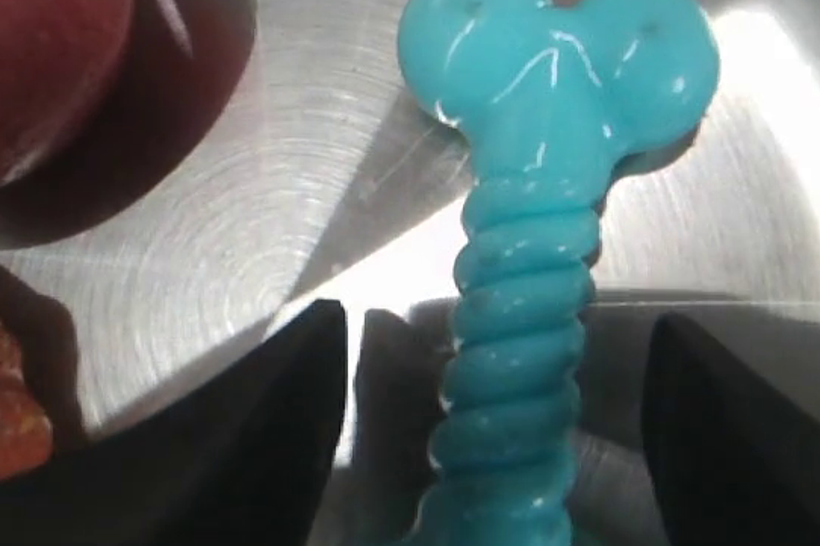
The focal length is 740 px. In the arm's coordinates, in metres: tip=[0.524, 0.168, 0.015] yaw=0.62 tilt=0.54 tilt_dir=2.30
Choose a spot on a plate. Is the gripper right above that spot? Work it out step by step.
Plate: at (264, 170)
Going straight down, the gripper lands at: (492, 382)
Offset right in the image ≈ -0.047 m
Offset up in the image ≈ 0.039 m
Image right, in the arm's axes = (cos(yaw), sin(yaw)) = (cos(0.62), sin(0.62)) = (0.814, 0.581)
Image up, in the arm's axes = (-sin(yaw), cos(yaw)) = (-0.581, 0.814)
Move = offset right * image right + offset up * image up = -0.047 * (0.814, 0.581) + 0.039 * (-0.581, 0.814) = (-0.061, 0.004) m
Goal = tip + move = (0.524, 0.168) + (-0.061, 0.004) = (0.463, 0.172) m
Length of the move = sqrt((-0.061)^2 + 0.004^2) = 0.061 m
Lined up (within 0.02 m)? 0.061 >= 0.02, so no
